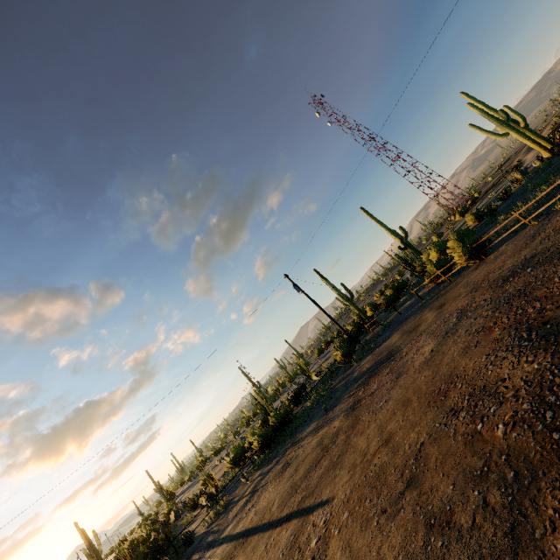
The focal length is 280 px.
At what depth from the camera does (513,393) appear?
14.2ft

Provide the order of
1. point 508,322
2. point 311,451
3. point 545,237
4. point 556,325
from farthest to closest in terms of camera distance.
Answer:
point 311,451
point 545,237
point 508,322
point 556,325

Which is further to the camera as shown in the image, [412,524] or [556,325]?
[556,325]

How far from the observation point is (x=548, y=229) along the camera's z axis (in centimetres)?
956

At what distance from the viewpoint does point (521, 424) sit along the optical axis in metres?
3.75

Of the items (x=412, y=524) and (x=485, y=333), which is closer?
(x=412, y=524)

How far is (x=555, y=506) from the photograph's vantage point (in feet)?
8.85

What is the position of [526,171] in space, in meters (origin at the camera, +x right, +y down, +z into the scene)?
(24.22, -10.63, 27.53)

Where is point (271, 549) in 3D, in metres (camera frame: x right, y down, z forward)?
(-0.21, 6.77, 7.02)

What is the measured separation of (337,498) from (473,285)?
9.67m

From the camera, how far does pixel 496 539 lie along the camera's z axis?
9.42 feet

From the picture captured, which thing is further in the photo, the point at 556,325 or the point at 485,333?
the point at 485,333

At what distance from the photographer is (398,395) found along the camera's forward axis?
8.07 metres

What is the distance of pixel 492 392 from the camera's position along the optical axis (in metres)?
4.79

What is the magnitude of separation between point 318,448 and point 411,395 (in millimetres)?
5153

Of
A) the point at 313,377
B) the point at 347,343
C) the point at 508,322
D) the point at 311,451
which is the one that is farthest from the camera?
the point at 313,377

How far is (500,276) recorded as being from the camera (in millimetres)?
9352

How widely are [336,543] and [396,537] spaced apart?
5.48 ft

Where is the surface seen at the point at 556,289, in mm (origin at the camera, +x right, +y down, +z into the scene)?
(5645, 187, 5707)

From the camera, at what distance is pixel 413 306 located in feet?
62.0

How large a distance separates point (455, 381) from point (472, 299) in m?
4.91

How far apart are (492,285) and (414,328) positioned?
207 inches

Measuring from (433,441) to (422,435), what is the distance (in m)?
0.45
